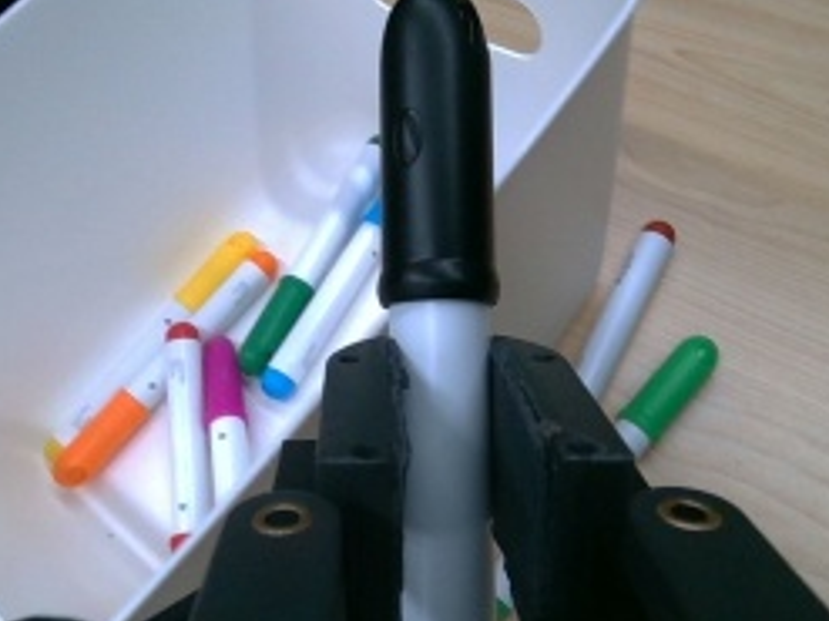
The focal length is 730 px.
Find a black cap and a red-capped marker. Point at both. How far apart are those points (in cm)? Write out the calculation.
Black cap: at (437, 146), depth ≈ 10.4 cm
Red-capped marker: at (625, 303), depth ≈ 29.0 cm
Offset in the image plane ≈ 9.1 cm
Depth offset = 29.0 - 10.4 = 18.6 cm
Distance = √(offset in the image plane² + depth offset²) = √(9.1² + 18.6²) = 20.7 cm
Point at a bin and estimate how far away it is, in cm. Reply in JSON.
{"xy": [5, 196], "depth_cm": 26.8}
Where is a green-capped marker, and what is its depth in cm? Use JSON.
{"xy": [672, 387], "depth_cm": 27.0}
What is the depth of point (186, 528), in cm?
28.5
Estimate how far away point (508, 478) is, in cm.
8.9
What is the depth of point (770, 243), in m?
0.303
